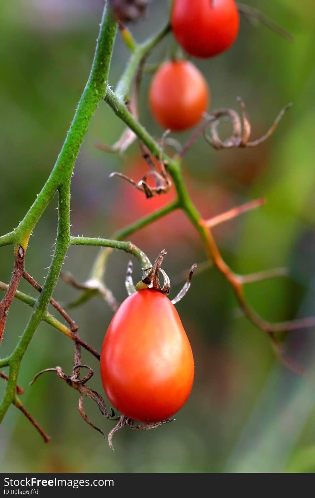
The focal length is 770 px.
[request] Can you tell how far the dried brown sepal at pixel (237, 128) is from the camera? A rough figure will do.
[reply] Roughly 23 cm
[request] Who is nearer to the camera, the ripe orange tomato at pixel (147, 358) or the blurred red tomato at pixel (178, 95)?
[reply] The ripe orange tomato
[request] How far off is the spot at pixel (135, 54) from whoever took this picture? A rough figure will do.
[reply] Roughly 25 cm
